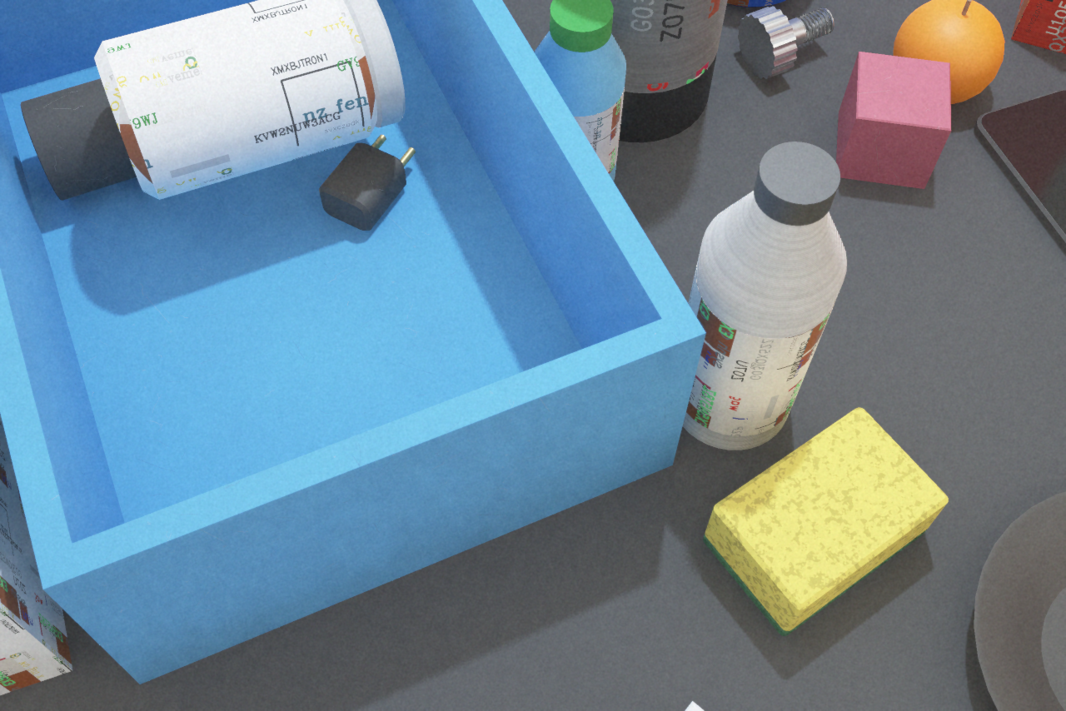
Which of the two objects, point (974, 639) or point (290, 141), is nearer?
point (974, 639)

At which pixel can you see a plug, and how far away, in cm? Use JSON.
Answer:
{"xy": [364, 184], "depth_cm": 61.8}

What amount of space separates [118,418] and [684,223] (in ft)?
1.016

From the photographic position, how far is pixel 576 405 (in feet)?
1.532

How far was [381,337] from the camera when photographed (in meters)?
0.598

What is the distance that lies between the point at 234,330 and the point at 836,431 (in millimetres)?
301

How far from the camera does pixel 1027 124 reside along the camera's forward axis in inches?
26.30

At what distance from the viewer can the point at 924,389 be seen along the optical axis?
0.588m

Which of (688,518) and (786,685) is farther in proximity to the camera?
(688,518)

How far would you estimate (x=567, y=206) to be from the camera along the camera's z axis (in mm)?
531

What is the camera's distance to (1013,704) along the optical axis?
49.1 cm

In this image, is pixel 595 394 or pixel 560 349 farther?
pixel 560 349

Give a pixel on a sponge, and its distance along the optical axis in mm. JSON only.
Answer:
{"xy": [822, 519], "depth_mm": 510}

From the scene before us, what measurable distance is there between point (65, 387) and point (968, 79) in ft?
1.624

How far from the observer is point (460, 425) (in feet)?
1.446

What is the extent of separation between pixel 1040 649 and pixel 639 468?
192 mm

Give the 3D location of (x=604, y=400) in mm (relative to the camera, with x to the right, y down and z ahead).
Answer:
(29, 18, 473)

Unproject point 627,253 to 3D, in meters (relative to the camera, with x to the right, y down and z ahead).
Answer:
(0.039, -0.042, 0.482)

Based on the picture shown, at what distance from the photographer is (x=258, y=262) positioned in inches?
24.46
